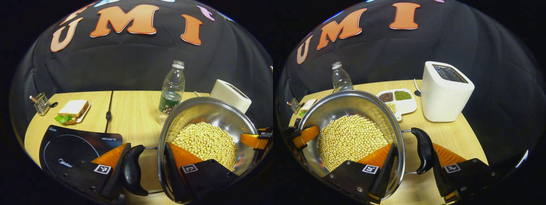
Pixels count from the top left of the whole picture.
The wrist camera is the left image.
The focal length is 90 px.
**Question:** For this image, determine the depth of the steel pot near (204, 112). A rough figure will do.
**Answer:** The depth is 7 in.

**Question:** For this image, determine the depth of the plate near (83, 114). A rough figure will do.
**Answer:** The depth is 13 in.

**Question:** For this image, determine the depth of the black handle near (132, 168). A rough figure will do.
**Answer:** The depth is 3 in.

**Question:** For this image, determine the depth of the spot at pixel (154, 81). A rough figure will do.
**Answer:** The depth is 21 in.

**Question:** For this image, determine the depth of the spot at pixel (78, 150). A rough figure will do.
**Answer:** The depth is 6 in.

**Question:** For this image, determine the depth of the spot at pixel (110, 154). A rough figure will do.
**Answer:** The depth is 4 in.

